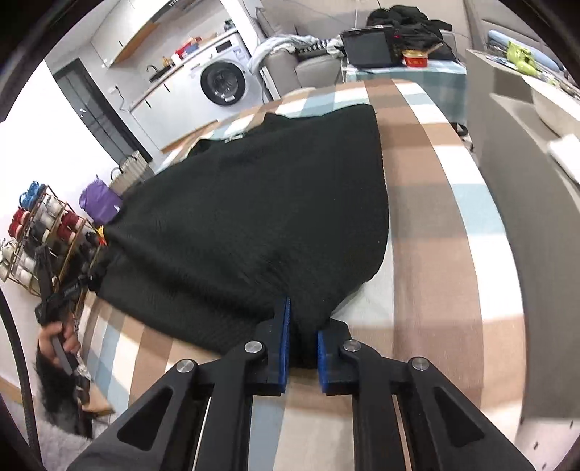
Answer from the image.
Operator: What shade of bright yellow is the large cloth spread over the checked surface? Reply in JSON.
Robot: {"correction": "The large cloth is not yellow; it is black or very dark."}
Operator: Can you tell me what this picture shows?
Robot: A dark cloth lies partly folded on a checked tabletop in front of a black gripper, with a rack of thread spools to the left and a white front-loading machine in the background.
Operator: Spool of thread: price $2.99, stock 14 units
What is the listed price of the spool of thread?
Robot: The spool of thread is priced at $2.99.
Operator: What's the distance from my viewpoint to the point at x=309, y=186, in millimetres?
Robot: 213 millimeters
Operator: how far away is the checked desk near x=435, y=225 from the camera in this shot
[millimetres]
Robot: 162 millimeters
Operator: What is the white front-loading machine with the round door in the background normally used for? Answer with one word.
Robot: Laundry
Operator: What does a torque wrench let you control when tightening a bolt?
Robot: It lets you control how much torque is applied to the bolt.
